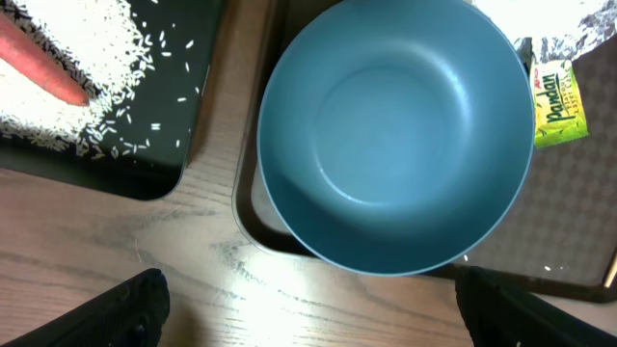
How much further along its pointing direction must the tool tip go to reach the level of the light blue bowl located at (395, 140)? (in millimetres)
185 mm
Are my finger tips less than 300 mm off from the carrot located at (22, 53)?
Yes
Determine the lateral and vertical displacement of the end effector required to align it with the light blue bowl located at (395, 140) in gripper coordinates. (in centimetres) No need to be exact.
Right by 7 cm, then down by 2 cm
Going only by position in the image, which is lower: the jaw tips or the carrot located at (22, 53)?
The jaw tips
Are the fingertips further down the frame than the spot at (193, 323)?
No
